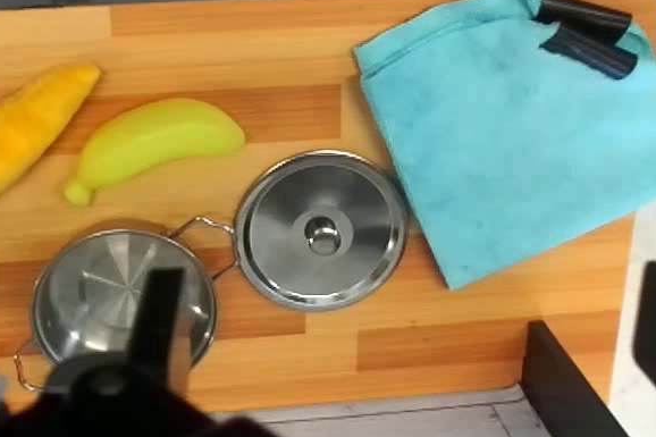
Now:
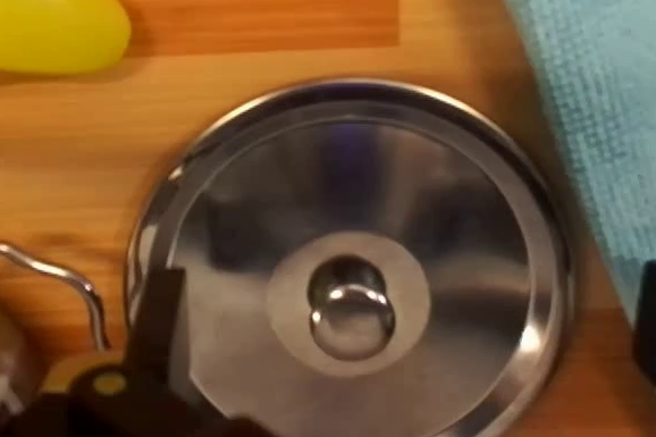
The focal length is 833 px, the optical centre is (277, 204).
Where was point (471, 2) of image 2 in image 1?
[367, 122]
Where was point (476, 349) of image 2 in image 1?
[370, 250]
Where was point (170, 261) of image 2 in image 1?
[253, 220]
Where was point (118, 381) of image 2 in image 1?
on the gripper
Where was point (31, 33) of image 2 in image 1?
[212, 142]
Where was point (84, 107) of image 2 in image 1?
[221, 163]
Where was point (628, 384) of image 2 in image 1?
[429, 261]
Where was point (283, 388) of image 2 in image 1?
[297, 269]
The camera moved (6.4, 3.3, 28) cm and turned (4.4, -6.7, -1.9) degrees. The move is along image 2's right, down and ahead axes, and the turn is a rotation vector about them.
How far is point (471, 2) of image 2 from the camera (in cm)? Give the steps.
Match in image 1: (367, 122)
Lens distortion: small
With the camera's turn undone = (367, 122) rotated by (-4.4, 6.7, 1.9) degrees = (468, 190)
Shift in y = 190 - 2 = 188 px
Pixels from centre = 190 - 204 = -14 px
Depth = (focal length * move down - pixels from centre * move ahead) / shift = (833 * 3.3 - (-14) * 28) / 188 = (2748.9 - (-392)) / 188 = 3140.9 / 188 = 16.7 cm
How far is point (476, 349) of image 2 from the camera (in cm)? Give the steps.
Match in image 1: (370, 250)
Lens distortion: small
With the camera's turn undone = (370, 250) rotated by (-4.4, 6.7, 1.9) degrees = (469, 321)
Shift in y = 321 - 349 = -28 px
Pixels from centre = 321 - 204 = 117 px
Depth = (focal length * move down - pixels from centre * move ahead) / shift = (833 * 3.3 - 117 * 28) / (-28) = (2748.9 - 3276) / (-28) = -527.1 / (-28) = 18.8 cm
